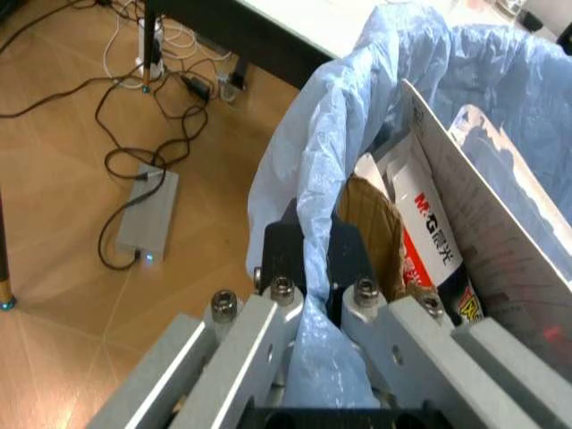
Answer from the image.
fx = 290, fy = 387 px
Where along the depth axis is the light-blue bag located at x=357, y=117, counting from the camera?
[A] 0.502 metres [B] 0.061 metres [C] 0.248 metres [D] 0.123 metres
D
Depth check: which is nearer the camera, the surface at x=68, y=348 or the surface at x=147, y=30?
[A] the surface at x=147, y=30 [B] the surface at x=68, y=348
B
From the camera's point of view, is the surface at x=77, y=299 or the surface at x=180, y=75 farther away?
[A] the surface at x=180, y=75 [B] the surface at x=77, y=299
A
